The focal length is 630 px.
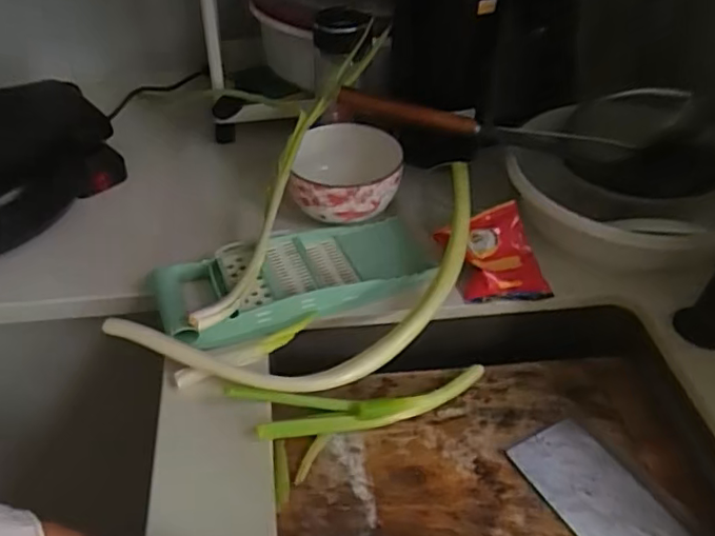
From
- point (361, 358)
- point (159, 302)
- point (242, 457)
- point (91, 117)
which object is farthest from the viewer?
point (91, 117)

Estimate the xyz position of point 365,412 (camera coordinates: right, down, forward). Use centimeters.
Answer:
(0.6, 12.4, 54.1)

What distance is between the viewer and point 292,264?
61.9 cm

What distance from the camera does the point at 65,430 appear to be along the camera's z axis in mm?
697

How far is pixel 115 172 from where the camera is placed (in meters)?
0.724

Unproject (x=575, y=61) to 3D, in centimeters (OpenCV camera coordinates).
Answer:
(22.5, -21.7, 70.5)

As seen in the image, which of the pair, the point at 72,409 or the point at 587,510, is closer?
the point at 587,510

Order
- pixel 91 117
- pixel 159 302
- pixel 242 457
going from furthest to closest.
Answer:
pixel 91 117, pixel 159 302, pixel 242 457

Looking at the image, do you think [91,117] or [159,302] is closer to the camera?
[159,302]

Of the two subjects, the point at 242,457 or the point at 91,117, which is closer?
the point at 242,457

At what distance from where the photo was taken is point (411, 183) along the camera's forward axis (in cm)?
72.1

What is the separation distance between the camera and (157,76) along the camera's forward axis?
900 mm

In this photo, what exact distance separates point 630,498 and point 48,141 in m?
0.641

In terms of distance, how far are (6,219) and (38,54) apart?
0.369 meters

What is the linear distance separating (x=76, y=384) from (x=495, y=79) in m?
0.595

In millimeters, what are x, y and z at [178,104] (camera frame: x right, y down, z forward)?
(-228, -207, 778)

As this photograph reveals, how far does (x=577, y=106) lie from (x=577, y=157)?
0.077 meters

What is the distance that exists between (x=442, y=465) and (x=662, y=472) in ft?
0.581

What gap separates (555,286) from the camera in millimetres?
646

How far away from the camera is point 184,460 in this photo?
489 millimetres

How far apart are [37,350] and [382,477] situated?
0.422m

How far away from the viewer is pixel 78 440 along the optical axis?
0.699 metres

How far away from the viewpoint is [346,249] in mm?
661
